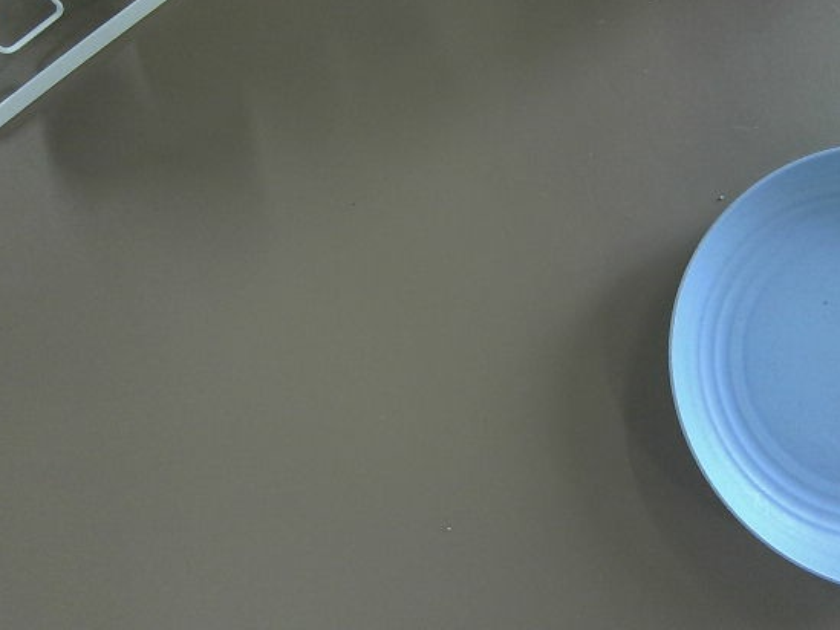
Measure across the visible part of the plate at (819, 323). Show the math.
Real size ≈ 21.0 cm
Opposite edges: (818, 153), (818, 574)
Size in pixels = 574 - 153 = 421 px
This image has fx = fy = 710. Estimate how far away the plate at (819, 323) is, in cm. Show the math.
Depth = focal length * real size / size in pixels = 710 * 21.0 / 421 = 35.4 cm
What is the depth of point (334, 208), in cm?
41.1
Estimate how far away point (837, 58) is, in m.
0.406
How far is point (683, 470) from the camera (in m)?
0.380
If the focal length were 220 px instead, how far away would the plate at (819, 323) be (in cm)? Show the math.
Depth = focal length * real size / size in pixels = 220 * 21.0 / 421 = 11.0 cm
